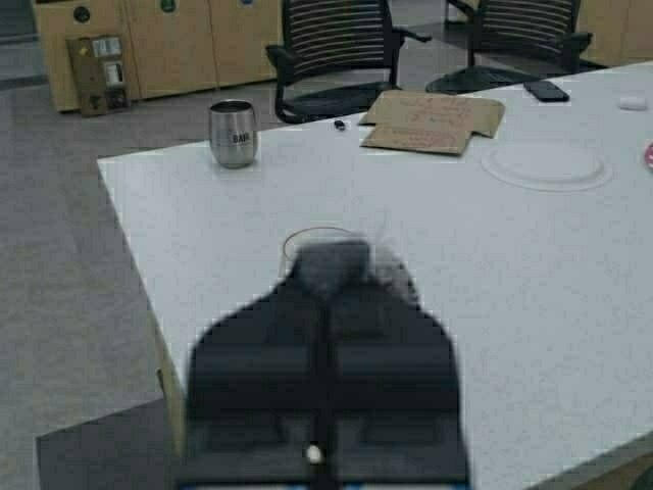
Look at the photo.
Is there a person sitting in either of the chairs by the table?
No, nobody is there.
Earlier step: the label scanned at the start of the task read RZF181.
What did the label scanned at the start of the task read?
RZF181
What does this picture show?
A black gripper reaches over a white table holding a metal tumbler, pieces of cardboard and a few other items, with office chairs and wooden cabinets behind it.
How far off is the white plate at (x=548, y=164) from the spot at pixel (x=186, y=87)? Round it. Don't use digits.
three hundred twenty-four centimetres
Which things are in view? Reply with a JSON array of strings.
["table", "metal tumbler", "cardboard pieces", "white plate", "black phone", "office chairs", "cabinets", "cardboard box", "black gripper"]
